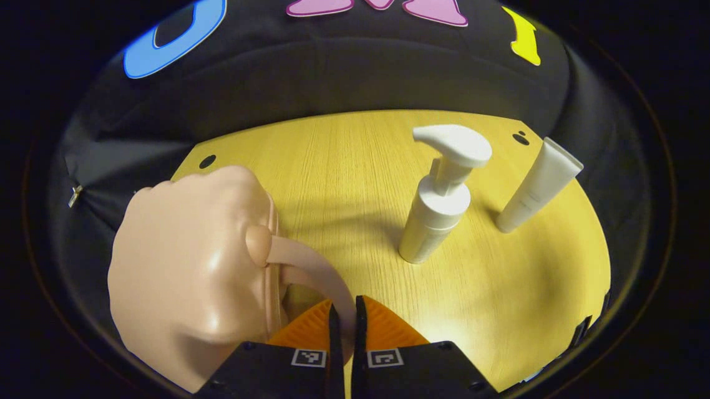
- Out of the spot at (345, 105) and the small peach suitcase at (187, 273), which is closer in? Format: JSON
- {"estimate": "small peach suitcase at (187, 273)"}
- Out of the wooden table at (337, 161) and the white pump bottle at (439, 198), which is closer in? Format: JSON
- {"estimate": "white pump bottle"}
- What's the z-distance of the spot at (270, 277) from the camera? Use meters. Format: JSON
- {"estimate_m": 0.124}
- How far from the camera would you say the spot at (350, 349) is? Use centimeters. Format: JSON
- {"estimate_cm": 8.6}
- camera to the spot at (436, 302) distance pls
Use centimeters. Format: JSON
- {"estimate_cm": 19.6}
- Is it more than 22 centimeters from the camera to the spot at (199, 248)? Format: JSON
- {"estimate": false}
